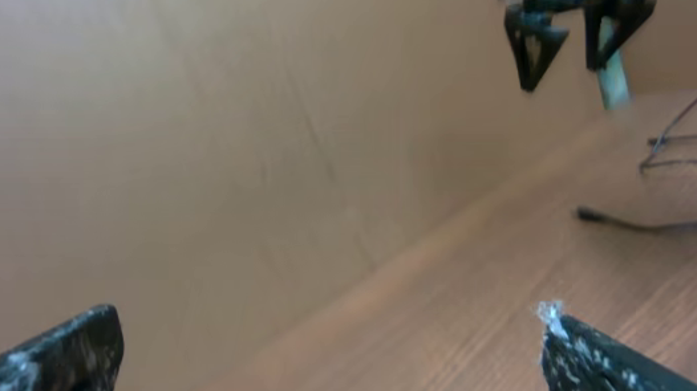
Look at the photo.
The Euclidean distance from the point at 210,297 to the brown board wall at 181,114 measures 26cm.
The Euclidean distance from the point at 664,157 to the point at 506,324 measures 42cm.
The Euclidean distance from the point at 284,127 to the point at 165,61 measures 19cm.
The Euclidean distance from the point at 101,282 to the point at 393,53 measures 56cm.
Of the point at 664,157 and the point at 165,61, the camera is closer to the point at 165,61.
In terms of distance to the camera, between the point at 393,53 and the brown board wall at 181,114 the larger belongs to the point at 393,53.
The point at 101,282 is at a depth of 55cm.
